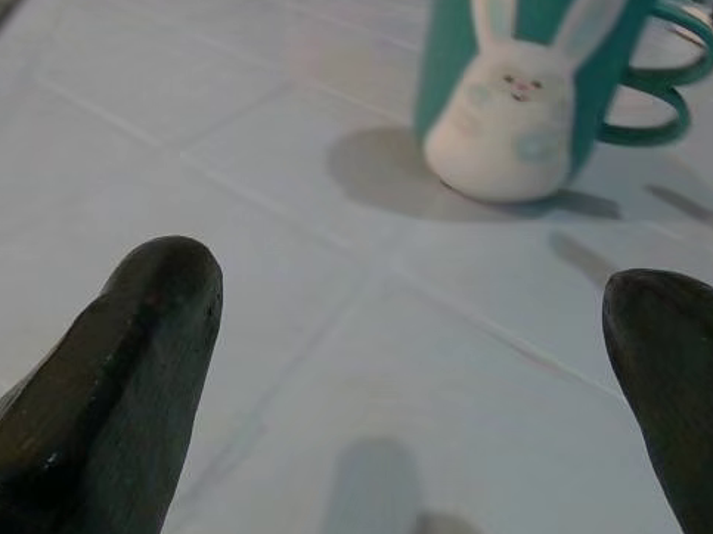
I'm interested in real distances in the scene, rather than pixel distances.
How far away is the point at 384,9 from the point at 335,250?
1.059 ft

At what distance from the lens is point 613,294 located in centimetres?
10.1

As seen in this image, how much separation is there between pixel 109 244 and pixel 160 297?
137 mm

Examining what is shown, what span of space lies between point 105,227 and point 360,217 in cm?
9.1

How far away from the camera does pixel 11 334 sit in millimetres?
167

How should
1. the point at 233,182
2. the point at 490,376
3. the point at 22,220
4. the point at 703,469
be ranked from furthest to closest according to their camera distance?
the point at 233,182 > the point at 22,220 > the point at 490,376 > the point at 703,469

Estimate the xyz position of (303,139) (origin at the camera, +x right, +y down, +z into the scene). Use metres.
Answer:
(-0.024, -0.059, 0.275)

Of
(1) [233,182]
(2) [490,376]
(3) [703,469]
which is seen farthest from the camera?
(1) [233,182]

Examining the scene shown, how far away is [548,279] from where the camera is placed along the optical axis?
21.1 cm

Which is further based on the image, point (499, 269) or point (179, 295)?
point (499, 269)

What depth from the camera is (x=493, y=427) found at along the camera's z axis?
0.159m

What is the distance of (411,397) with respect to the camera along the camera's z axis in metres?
0.165

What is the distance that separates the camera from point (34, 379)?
0.065 meters

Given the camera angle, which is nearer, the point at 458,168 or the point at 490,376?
the point at 490,376

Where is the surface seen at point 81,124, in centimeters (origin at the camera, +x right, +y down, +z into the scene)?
(-12.1, -6.3, 26.5)

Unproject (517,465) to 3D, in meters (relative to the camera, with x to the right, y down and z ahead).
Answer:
(0.040, 0.050, 0.150)

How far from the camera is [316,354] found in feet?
0.568

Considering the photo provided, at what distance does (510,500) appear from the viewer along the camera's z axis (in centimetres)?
14.3

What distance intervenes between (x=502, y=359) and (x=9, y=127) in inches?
8.85

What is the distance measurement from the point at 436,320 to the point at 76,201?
0.137 metres

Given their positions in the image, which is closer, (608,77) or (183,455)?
(183,455)

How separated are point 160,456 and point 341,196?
17.4 centimetres

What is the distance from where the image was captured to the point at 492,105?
0.216 meters
